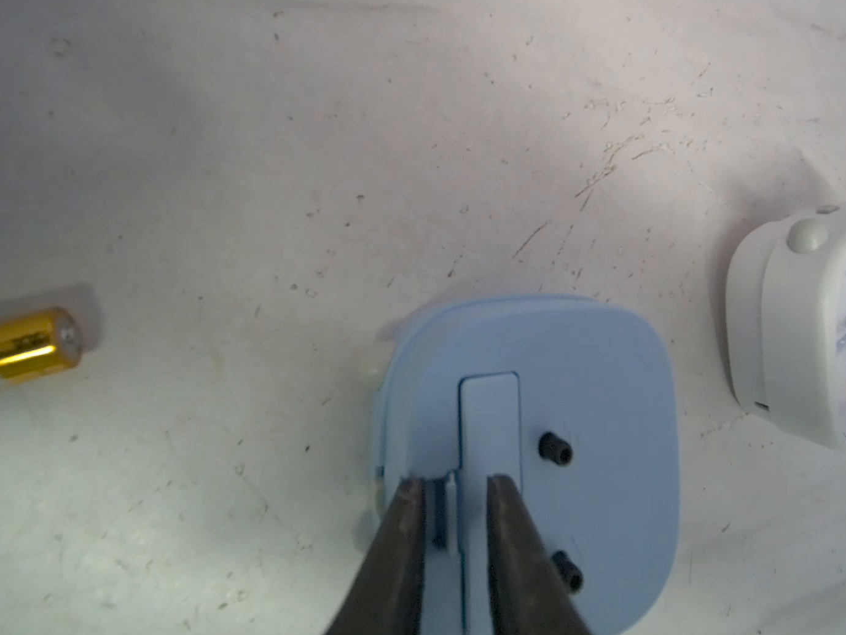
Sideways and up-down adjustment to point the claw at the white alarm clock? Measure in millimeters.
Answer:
Right: 137 mm, up: 17 mm
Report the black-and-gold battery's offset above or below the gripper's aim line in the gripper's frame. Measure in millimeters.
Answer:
Up: 33 mm
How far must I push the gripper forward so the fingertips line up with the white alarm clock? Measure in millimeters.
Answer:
74 mm
